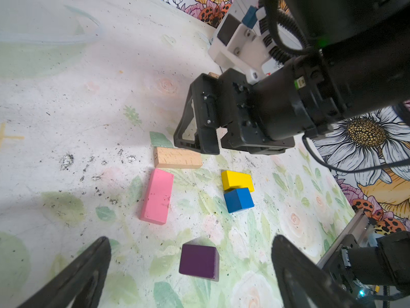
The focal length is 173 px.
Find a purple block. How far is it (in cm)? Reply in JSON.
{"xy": [199, 262], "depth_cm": 20.0}
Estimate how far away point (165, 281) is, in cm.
18.9
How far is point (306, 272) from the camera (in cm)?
7.1
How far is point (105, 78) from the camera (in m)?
0.267
